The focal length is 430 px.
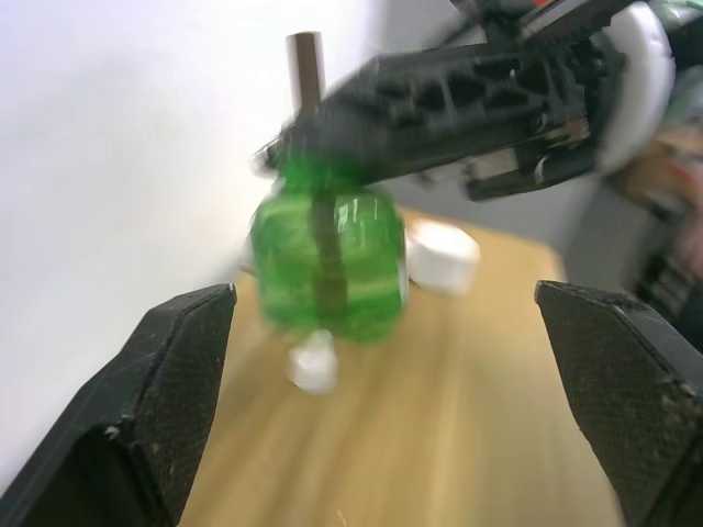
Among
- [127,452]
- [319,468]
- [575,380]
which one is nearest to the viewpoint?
[127,452]

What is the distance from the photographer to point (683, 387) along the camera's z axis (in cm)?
5.9

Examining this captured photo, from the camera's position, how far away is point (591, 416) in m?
0.079

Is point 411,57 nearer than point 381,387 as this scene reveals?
Yes

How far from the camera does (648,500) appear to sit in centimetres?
6.4

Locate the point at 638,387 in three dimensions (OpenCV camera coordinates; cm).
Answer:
(4.5, 2.0, 6.7)

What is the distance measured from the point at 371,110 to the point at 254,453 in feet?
0.686

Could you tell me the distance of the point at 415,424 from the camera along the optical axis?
0.272 m

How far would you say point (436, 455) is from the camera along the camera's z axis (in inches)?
9.97

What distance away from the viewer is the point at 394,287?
4.87 inches

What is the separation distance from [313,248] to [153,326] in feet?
0.159

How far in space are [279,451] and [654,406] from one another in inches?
8.64

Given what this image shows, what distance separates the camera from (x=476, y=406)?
0.949ft

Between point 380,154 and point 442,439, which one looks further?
point 442,439

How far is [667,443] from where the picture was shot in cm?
6.1

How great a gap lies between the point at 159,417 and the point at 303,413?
0.221 meters

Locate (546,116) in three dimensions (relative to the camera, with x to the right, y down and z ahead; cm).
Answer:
(5.5, -3.9, 12.0)

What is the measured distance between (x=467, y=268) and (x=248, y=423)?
24.4cm

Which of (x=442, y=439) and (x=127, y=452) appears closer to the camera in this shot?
(x=127, y=452)

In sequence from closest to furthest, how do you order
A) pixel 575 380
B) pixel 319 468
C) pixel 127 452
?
pixel 127 452, pixel 575 380, pixel 319 468

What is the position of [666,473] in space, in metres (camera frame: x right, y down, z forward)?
(0.045, 0.031, 0.061)

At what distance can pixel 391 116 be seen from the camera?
0.106m
